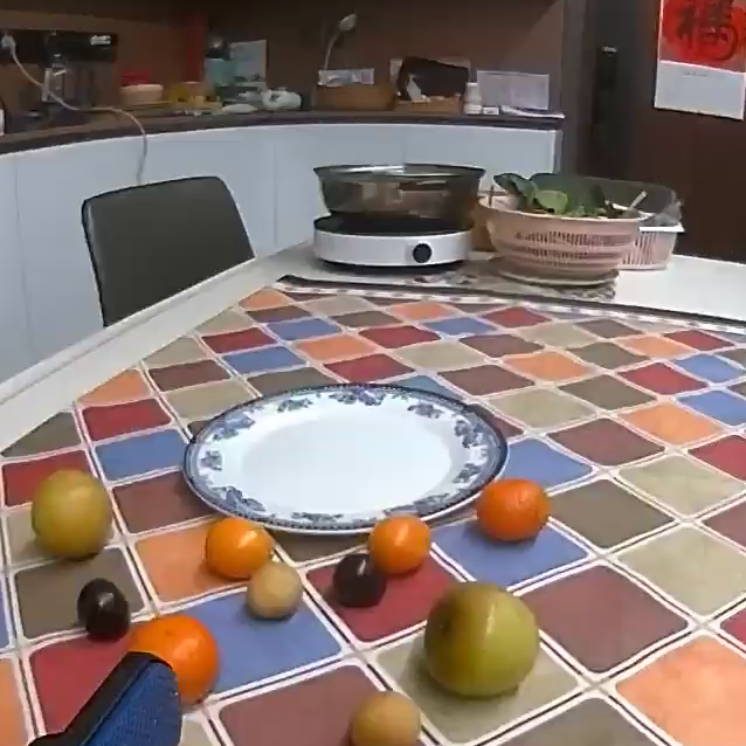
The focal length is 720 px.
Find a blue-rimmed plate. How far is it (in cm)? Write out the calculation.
Position in the image: (315, 457)
Edges: (184, 474), (505, 445)
Size in the image = √((505 − 184)² + (474 − 445)²) = 322 px
True size ≈ 21.7 cm
Distance from the camera = focal length × true size ÷ size in the image = 720 × 21.7 ÷ 322 = 48.5 cm
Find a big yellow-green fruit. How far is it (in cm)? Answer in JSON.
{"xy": [68, 505], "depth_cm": 34.8}
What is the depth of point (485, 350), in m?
0.727
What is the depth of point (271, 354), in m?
0.689
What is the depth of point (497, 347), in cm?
73.8
